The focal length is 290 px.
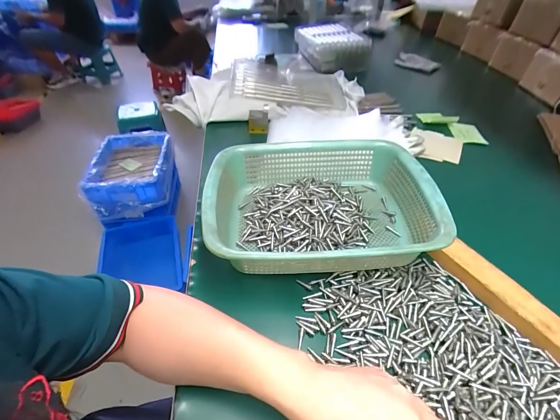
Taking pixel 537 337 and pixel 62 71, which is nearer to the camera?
pixel 537 337

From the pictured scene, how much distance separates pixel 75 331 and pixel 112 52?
2.096m

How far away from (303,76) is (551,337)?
70.2cm

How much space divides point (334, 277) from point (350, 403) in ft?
0.581

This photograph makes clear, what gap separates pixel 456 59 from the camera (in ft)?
3.594

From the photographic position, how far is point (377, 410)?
0.208 meters

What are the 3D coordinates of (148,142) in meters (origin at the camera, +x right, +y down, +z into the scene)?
(-0.577, -0.295, 1.284)

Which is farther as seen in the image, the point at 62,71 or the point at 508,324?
the point at 62,71

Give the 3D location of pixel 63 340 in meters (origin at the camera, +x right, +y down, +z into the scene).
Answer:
(-0.165, 0.100, 0.223)

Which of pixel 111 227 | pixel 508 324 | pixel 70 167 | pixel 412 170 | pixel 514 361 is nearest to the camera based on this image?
pixel 514 361

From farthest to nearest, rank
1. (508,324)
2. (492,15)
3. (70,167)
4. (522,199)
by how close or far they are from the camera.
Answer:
(70,167) > (492,15) > (522,199) > (508,324)

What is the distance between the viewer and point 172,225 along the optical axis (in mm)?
1246

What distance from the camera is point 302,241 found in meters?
0.390

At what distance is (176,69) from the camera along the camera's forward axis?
175.3 cm

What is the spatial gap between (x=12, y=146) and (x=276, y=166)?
6.055 ft

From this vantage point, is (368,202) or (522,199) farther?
(522,199)

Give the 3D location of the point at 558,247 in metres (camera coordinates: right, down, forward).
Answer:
(0.437, 0.058, 0.459)

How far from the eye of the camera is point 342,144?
45.8 cm

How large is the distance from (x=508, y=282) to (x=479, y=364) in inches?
4.84

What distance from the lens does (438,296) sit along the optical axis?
1.180 ft

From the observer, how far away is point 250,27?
3.210 feet

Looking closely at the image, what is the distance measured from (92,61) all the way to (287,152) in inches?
79.86

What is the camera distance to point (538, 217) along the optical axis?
0.487m
